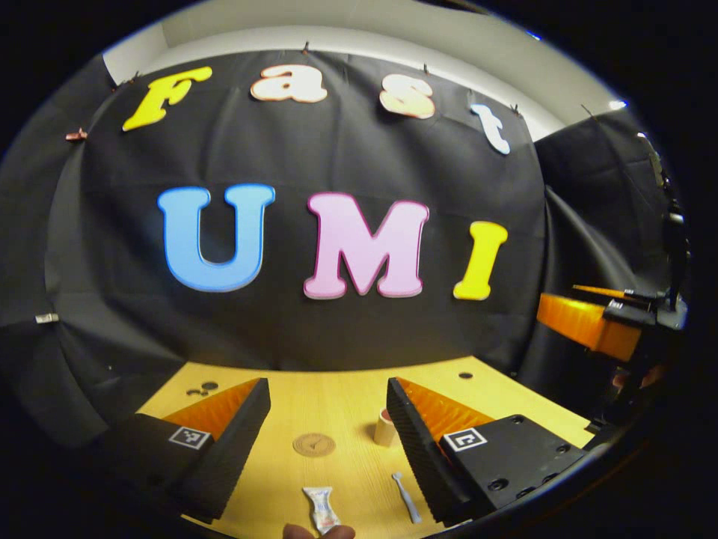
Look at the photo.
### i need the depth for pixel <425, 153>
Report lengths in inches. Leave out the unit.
26

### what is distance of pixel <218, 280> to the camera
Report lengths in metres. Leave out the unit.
0.54

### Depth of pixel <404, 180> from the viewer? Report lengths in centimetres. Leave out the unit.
66

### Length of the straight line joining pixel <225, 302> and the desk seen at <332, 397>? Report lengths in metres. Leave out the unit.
0.44

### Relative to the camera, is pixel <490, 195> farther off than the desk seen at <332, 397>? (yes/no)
yes

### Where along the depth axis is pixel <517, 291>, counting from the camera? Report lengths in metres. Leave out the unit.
0.82

